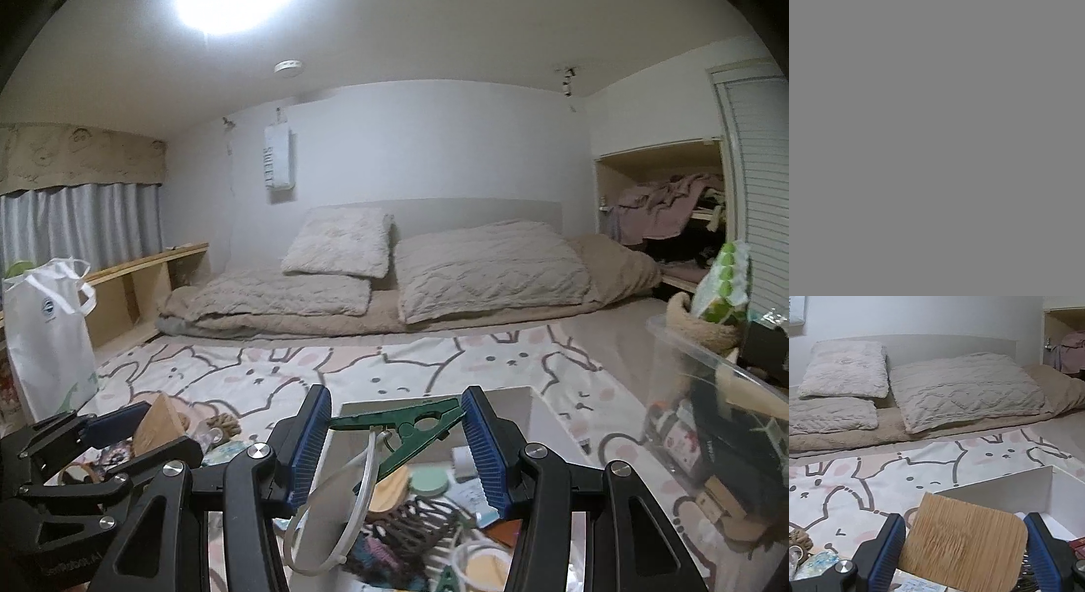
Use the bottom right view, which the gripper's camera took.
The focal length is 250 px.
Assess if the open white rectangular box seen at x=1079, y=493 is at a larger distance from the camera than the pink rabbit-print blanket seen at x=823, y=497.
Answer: No.
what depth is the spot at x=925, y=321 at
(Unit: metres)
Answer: About 1.192 m.
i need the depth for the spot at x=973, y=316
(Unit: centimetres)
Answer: About 125.8 cm.
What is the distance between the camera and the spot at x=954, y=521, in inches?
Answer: About 4.3 in.
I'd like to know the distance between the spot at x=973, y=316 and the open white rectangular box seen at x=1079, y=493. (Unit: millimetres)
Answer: About 1200 mm.
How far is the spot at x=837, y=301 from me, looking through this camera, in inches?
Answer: About 39.5 in.
